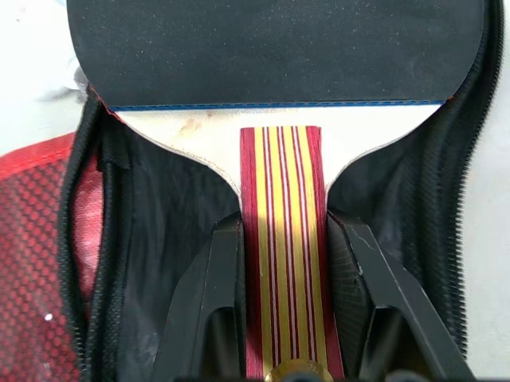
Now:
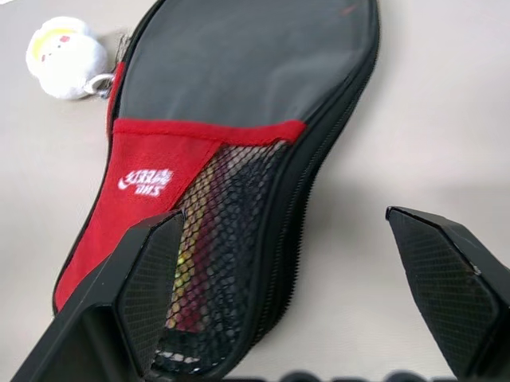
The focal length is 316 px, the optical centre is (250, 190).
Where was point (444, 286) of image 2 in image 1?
on the gripper
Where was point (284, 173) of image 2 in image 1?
[426, 170]
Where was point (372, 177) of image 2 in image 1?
out of view
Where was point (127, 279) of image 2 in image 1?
on the gripper
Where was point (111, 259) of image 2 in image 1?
on the gripper
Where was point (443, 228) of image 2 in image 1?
on the gripper
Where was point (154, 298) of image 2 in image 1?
on the gripper
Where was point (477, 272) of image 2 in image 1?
on the gripper
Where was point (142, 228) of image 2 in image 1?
on the gripper
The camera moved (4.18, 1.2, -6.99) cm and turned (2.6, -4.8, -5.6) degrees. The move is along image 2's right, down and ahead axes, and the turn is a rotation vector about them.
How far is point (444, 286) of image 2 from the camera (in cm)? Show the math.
Match in image 1: it moves with the camera, so can't triangulate
Estimated depth ≈ 7.4 cm
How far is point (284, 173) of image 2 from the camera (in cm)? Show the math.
Match in image 1: (426, 170)
Lens distortion: small
With the camera's turn undone = (426, 170) rotated by (-2.6, 4.8, 5.6) degrees = (463, 203)
Parallax in x = 463 - 284 = 179 px
Pixels from centre = 463 - 250 = 213 px
Depth = (focal length × move right - pixels from centre × move ahead) / parallax = (316 × 4.18 - 213 × (-6.99)) / 179 = (1320.88 - (-1488.87)) / 179 = 2809.75 / 179 = 15.7 cm
